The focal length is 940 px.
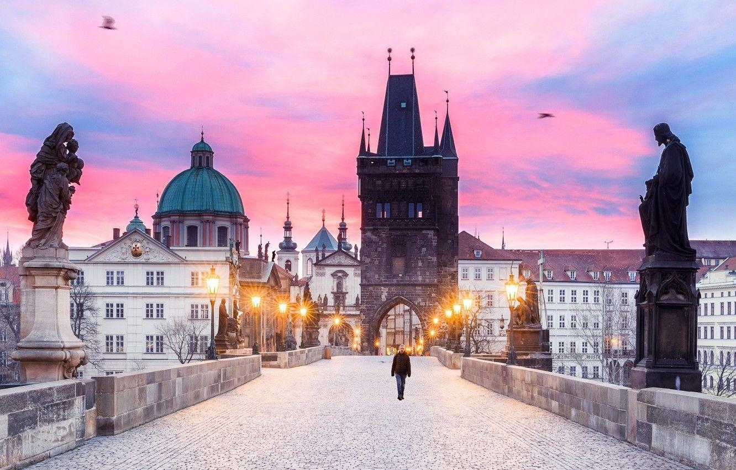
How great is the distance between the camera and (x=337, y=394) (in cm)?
2297

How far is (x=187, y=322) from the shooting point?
79125 millimetres

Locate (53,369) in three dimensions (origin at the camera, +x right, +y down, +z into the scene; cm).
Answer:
(-418, 179, 1248)

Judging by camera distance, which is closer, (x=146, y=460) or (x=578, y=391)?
(x=146, y=460)

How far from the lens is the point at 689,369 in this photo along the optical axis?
1223 centimetres

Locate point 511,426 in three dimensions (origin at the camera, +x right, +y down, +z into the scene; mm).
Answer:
(2329, 3110, 15227)

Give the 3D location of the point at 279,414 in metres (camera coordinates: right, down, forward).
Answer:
(-1.62, 3.30, 17.19)

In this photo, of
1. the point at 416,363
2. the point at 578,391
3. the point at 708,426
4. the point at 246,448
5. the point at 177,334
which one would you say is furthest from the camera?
the point at 177,334

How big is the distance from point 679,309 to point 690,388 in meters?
1.04

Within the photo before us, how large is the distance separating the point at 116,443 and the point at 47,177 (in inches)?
149

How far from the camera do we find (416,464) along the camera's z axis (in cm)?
1106

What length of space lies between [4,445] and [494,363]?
16.2 meters

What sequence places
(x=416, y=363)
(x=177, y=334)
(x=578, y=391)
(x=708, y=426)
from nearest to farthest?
(x=708, y=426), (x=578, y=391), (x=416, y=363), (x=177, y=334)

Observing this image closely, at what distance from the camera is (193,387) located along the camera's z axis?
18750 mm

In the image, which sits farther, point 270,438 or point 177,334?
point 177,334

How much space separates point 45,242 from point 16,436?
3491mm

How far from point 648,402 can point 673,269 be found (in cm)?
187

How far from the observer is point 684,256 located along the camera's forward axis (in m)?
12.5

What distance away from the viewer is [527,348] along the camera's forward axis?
32.1 metres

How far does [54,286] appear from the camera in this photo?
12781 millimetres

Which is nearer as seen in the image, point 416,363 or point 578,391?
point 578,391

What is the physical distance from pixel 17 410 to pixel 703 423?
7.35 m

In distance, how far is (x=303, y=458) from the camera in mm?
11547
